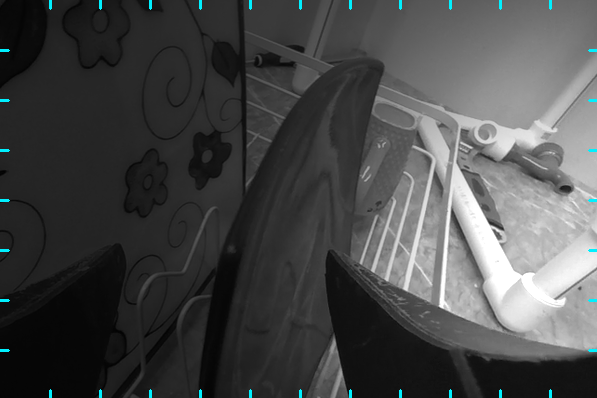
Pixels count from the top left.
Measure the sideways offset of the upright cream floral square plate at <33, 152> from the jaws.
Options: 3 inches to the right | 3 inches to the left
3 inches to the left
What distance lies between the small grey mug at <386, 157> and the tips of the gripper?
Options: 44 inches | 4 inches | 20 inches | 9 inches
9 inches
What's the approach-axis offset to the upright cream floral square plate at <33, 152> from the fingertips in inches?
1 inch.
